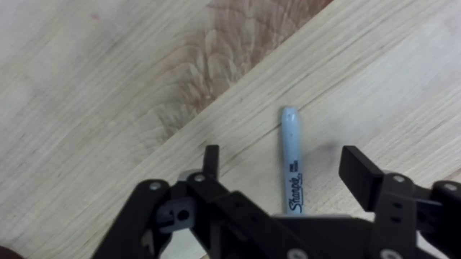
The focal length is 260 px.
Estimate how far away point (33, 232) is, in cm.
18.9
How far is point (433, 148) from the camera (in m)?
0.17
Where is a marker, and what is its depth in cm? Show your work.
Location: (292, 151)
Edges: (282, 161), (301, 160)
Size in pixels = √((301 − 282)² + (161 − 160)²) = 19 px
Physical size ≈ 1.2 cm
Distance = focal length × physical size ÷ size in pixels = 260 × 1.2 ÷ 19 = 16.4 cm
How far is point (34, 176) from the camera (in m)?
0.17
